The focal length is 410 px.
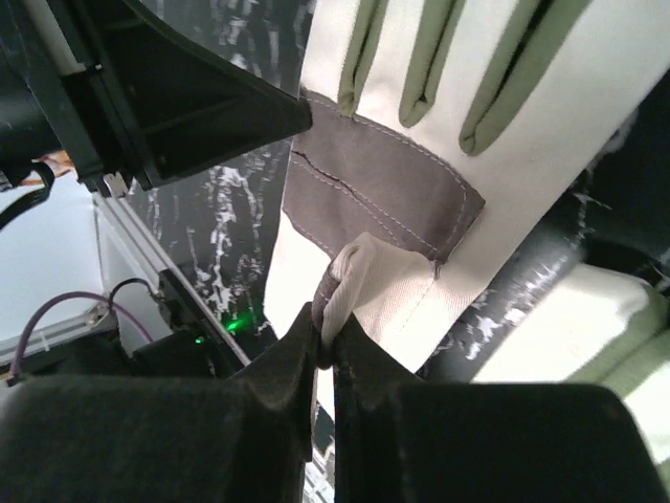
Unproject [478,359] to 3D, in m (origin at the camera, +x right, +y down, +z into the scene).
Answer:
(0.068, 0.049, 0.193)

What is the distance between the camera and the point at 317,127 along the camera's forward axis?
0.214 metres

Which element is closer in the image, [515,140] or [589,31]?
[589,31]

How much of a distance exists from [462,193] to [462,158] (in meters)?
0.014

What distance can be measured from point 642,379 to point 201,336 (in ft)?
1.147

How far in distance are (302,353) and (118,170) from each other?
12.3 cm

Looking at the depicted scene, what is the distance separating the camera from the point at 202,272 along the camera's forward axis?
386mm

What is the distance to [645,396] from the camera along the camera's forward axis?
13.5cm

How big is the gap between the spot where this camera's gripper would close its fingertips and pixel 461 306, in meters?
0.064

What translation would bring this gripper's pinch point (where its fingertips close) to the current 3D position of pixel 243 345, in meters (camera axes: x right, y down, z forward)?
(-0.080, 0.061, 0.219)

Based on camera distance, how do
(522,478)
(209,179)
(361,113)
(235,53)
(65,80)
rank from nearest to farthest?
(522,478)
(65,80)
(361,113)
(235,53)
(209,179)

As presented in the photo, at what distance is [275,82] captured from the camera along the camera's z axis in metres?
0.241

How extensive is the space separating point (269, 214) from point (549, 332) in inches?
7.44

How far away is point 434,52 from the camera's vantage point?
0.159 metres

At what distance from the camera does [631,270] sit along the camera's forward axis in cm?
13.9

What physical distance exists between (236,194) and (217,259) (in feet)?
0.249

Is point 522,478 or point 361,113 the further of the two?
point 361,113

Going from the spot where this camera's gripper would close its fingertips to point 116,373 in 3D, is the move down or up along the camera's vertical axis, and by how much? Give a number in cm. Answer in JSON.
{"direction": "down", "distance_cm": 7.6}

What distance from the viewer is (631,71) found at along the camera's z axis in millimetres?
123

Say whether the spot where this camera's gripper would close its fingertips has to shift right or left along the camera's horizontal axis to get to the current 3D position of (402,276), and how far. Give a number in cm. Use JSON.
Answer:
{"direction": "right", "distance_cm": 2.9}

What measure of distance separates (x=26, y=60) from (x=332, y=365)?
14.3 centimetres

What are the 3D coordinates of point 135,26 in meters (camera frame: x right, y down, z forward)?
(-0.078, -0.089, 0.158)

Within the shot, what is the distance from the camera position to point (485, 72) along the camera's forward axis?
0.481ft

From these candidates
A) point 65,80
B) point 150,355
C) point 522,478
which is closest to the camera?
point 522,478

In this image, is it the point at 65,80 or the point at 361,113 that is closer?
the point at 65,80

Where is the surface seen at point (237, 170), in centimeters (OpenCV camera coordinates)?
(-7.1, -6.2, 29.7)

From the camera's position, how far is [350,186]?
0.208 meters
